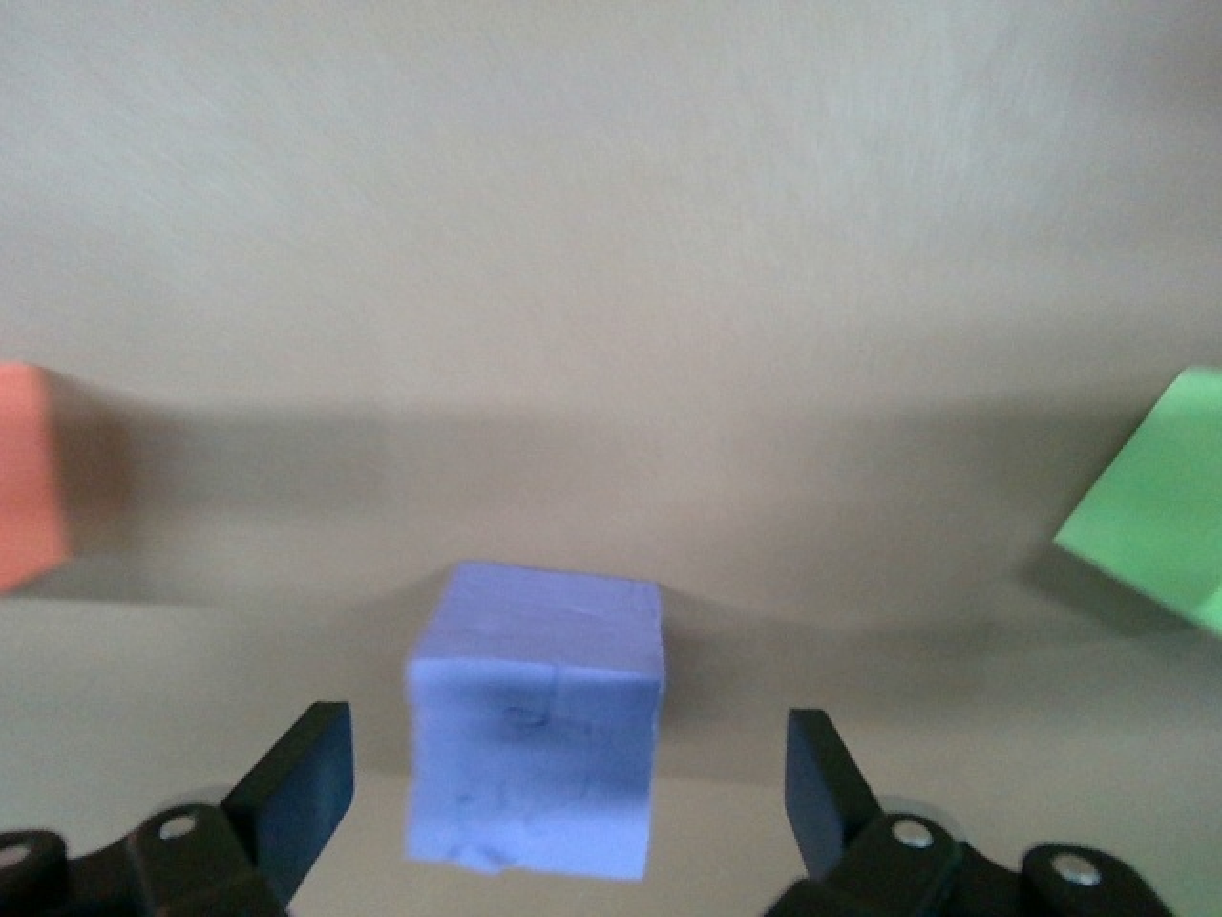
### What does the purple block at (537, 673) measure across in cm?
5.6

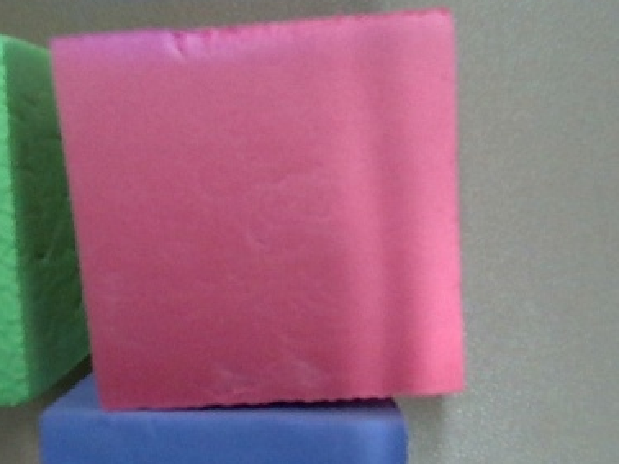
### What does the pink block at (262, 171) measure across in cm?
5.7

